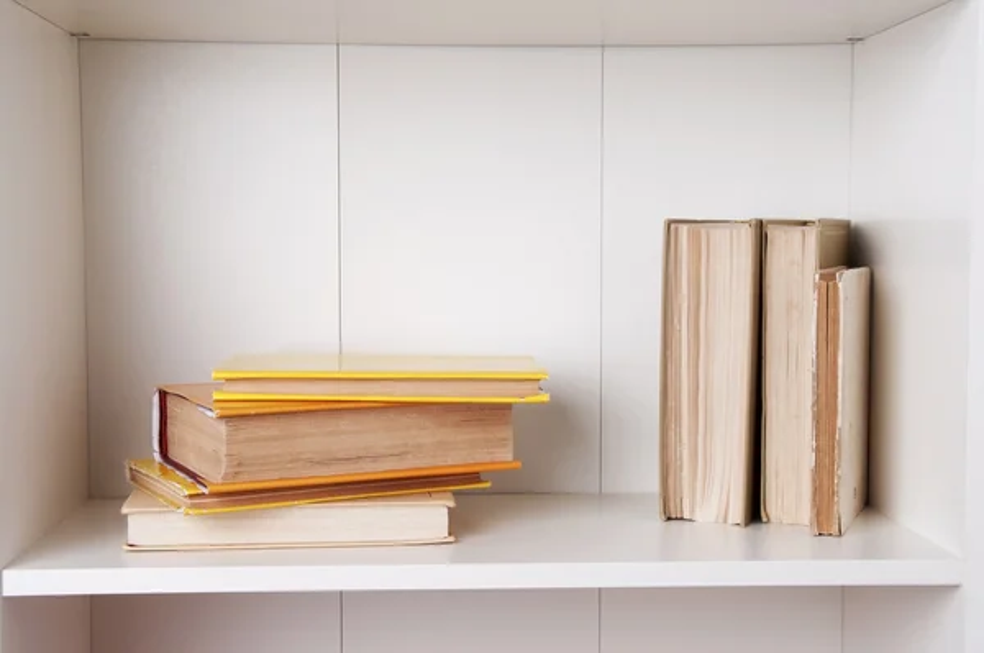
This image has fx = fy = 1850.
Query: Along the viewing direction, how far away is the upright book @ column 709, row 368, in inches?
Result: 47.5 inches
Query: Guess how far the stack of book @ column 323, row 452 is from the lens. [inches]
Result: 45.4 inches
